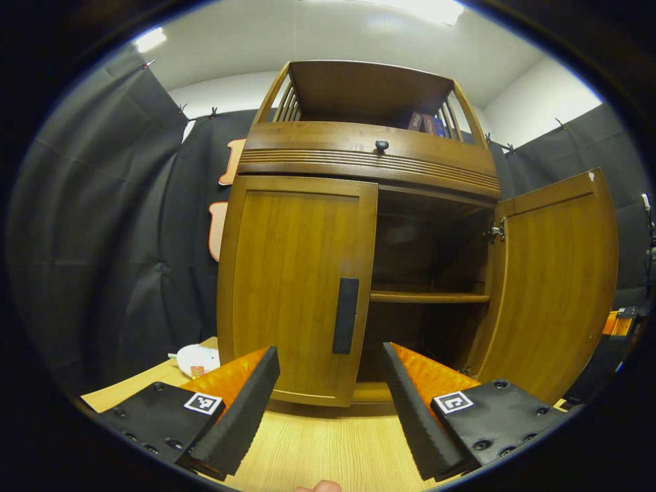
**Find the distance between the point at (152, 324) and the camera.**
71.7cm.

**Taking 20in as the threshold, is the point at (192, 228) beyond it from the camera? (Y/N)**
Y.

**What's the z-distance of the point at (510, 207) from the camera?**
31.4cm.

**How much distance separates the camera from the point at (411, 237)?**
74.3cm.

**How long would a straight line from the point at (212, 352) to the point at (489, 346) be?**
71.8cm.

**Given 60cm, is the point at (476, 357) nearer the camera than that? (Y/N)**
Y.

